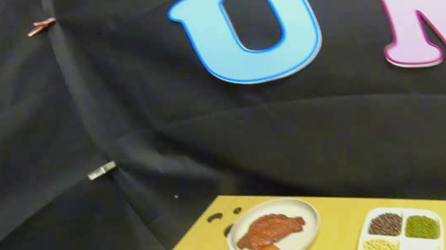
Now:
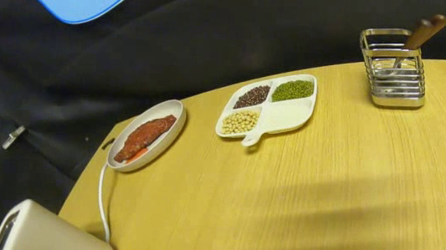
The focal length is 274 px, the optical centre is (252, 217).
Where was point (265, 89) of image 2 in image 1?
[397, 219]
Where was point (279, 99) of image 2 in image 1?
[412, 234]
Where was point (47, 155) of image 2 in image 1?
[131, 199]
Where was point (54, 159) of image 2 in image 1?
[137, 205]
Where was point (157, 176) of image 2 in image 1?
out of view
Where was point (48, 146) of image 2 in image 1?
[134, 191]
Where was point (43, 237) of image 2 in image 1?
out of view
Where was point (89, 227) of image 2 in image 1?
out of view
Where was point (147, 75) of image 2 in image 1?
[275, 162]
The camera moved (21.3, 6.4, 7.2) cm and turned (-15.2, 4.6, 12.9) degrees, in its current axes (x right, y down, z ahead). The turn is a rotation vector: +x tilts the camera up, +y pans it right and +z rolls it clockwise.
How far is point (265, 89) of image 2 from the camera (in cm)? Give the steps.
In image 1: (397, 219)
Lens distortion: too large to triangulate
Depth ≈ 44.3 cm
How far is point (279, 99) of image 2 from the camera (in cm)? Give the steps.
In image 1: (412, 234)
Lens distortion: too large to triangulate
Depth ≈ 40.3 cm
